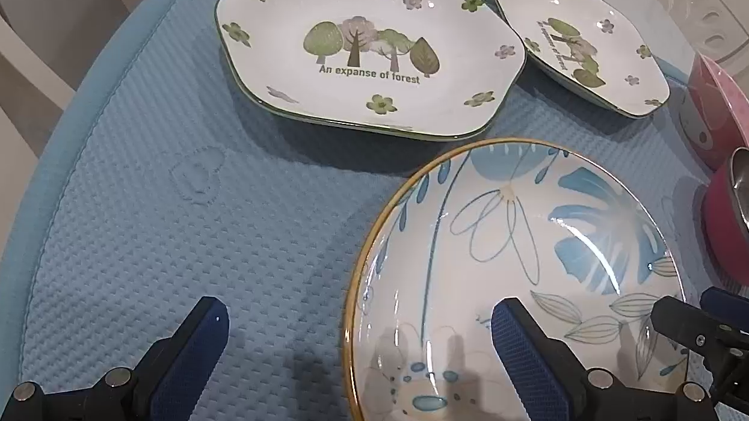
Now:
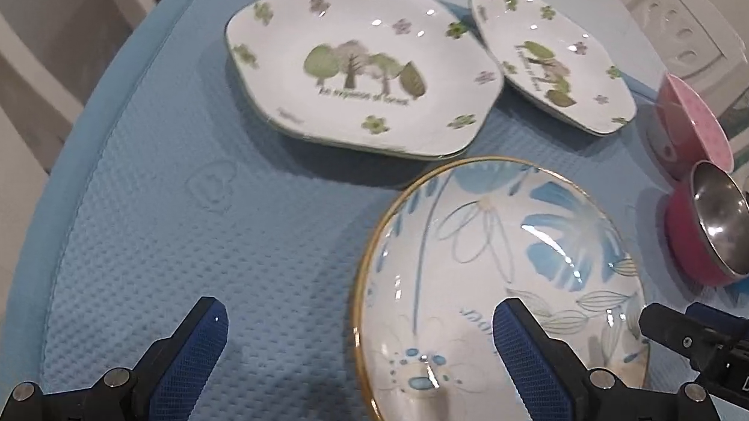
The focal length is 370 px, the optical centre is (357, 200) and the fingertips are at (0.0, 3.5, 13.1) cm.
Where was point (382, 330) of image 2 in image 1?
[381, 342]
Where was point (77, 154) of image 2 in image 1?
[61, 145]
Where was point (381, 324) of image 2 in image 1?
[381, 335]
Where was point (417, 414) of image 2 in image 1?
out of view
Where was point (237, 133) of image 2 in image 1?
[229, 118]
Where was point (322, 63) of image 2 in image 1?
[323, 40]
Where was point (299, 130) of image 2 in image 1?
[292, 109]
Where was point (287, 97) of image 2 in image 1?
[283, 76]
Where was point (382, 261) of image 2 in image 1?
[383, 259]
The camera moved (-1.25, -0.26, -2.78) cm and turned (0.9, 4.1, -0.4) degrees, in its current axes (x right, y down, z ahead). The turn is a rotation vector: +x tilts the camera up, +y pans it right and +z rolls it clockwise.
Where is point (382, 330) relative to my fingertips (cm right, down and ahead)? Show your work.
Match in image 1: (381, 342)
Lens distortion: small
Without the rotation = (381, 342) rotated by (-0.9, -4.1, 0.4) degrees = (354, 348)
Disparity in x = 354 - 382 = -28 px
Pixels from centre = 354 - 357 = -3 px
Depth = (focal length · move right - pixels from centre · move ahead) / disparity = (370 · (-1.25) - (-3) · (-2.78)) / (-28) = (-462.5 - 8.34) / (-28) = -470.84 / (-28) = 16.8 cm
Right of the camera ≈ 1.2 cm
Down from the camera ≈ 6.2 cm
Offset = (right, down, depth) - fingertips = (1.2, 6.2, 16.8) - (0.0, 3.5, 13.1) = (1.2, 2.7, 3.7) cm
Would closing now pinch that exact spot? no
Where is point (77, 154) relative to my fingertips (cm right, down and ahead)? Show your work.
Match in image 1: (61, 145)
Lens distortion: too large to triangulate
Depth ≈ 19.2 cm
Right of the camera ≈ -18.5 cm
Down from the camera ≈ -3.0 cm
Offset = (right, down, depth) - fingertips = (-18.5, -3.0, 19.2) - (0.0, 3.5, 13.1) = (-18.5, -6.5, 6.1) cm
Would closing now pinch that exact spot? no
